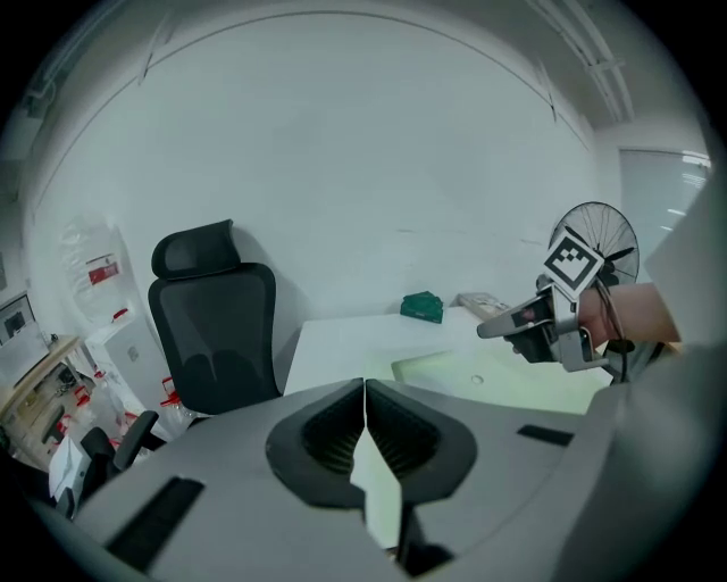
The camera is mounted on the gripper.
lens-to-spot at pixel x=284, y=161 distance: 46.3 cm
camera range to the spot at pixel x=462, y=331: 54.5 cm
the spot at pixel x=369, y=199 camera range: 55.7 cm
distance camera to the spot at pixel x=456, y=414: 5.8 cm
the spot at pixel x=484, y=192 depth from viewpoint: 61.1 cm
